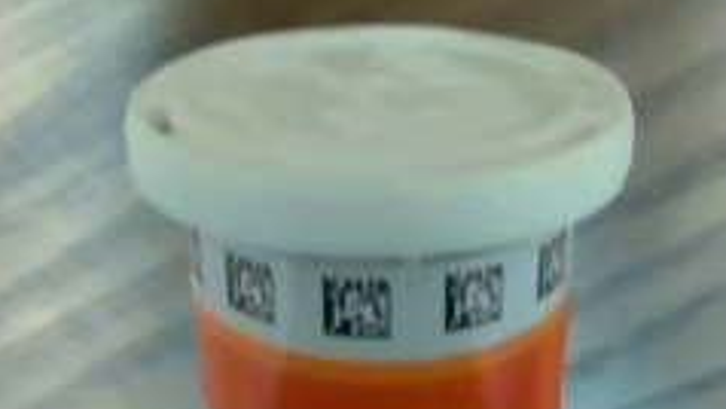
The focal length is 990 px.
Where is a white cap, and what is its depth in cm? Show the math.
Location: (355, 141)
Opposite edges: (129, 140), (629, 140)
Size in the image = 629 - 129 = 500 px
Physical size: about 3.7 cm
Depth = focal length * physical size / size in the image = 990 * 3.7 / 500 = 7.3 cm
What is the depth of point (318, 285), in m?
0.068
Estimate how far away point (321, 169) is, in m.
0.066
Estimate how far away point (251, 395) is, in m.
0.073
